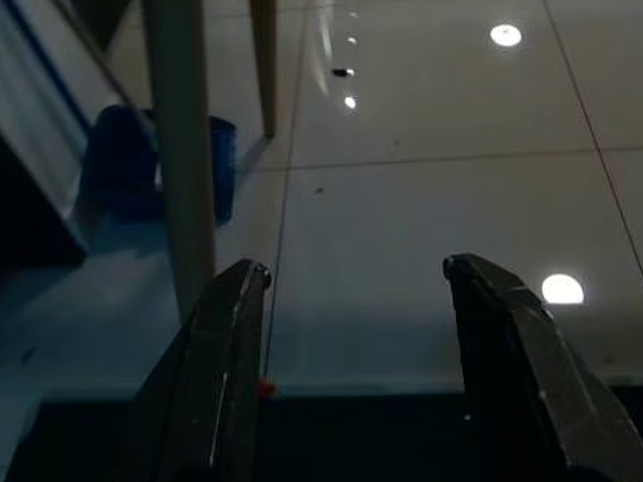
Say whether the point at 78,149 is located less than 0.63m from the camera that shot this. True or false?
False.
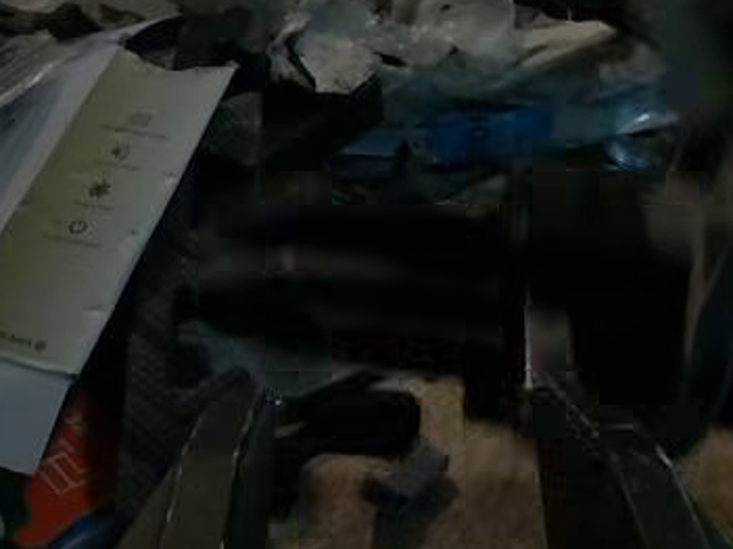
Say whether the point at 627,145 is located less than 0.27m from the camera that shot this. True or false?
False.
